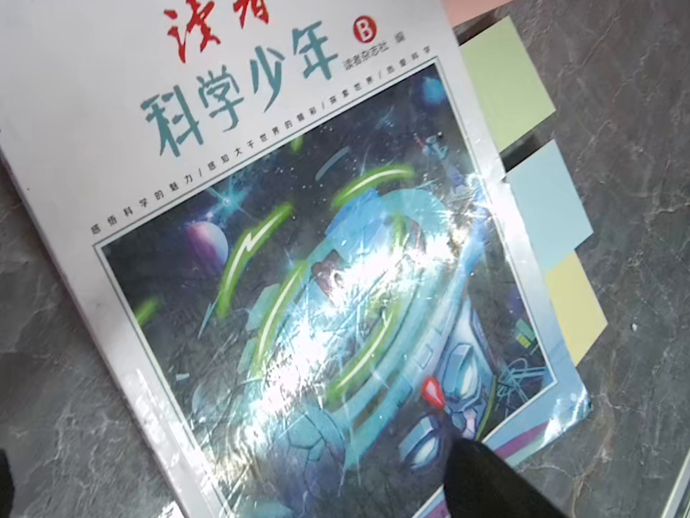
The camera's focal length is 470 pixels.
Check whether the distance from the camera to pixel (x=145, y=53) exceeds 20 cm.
no

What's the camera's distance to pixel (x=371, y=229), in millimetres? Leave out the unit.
213

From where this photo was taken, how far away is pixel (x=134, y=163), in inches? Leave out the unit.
6.1

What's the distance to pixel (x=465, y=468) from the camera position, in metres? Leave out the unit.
0.102

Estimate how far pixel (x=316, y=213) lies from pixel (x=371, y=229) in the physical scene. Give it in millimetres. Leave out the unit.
27

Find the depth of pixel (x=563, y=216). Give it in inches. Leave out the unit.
10.9

